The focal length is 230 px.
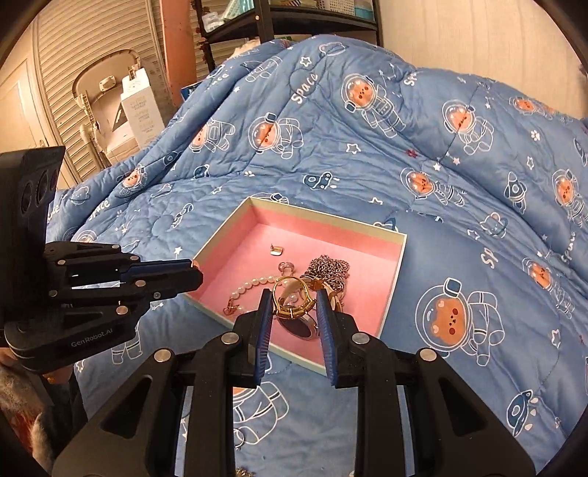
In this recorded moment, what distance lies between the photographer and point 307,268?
256 mm

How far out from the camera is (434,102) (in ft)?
0.947

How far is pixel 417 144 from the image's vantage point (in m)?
0.332

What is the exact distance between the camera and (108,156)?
924mm

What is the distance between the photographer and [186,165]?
438 mm

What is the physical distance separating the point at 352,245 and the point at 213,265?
0.544 feet

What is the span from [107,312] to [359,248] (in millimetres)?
246

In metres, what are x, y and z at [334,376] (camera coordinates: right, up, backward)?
(0.014, -0.049, -0.067)

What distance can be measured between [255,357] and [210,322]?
0.571 ft

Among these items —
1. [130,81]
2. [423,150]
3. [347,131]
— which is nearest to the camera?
[423,150]

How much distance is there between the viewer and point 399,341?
17.9cm

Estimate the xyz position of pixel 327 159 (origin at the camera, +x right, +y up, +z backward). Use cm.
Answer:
(6.2, 13.9, -38.7)

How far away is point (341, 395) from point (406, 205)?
275 mm

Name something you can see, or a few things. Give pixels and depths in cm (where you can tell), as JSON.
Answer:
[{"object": "white carton", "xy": [141, 106], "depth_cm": 51.4}, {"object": "gold bangle", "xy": [294, 313]}, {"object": "box", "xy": [330, 219], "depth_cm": 24.6}, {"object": "duvet", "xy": [441, 219]}]

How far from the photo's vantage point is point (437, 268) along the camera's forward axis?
212mm

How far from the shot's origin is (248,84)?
1.151 ft

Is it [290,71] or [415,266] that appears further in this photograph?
[290,71]

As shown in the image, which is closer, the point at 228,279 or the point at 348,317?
the point at 348,317
